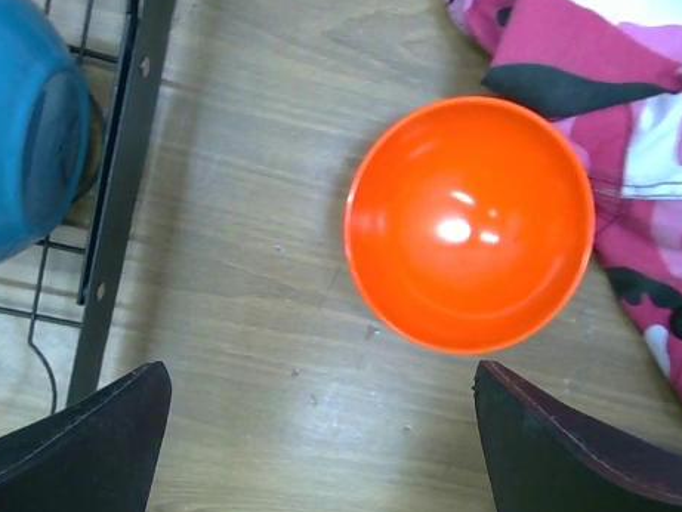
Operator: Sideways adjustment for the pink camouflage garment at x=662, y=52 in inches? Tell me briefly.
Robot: 5.8 inches right, approximately.
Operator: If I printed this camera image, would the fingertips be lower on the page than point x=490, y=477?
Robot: No.
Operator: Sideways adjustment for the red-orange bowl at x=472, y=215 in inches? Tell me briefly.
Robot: 2.7 inches right, approximately.
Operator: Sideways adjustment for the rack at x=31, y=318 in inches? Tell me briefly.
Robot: 6.0 inches left, approximately.
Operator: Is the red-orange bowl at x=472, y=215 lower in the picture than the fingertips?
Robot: No.
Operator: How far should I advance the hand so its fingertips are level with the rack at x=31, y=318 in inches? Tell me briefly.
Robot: I'd say 4.1 inches.
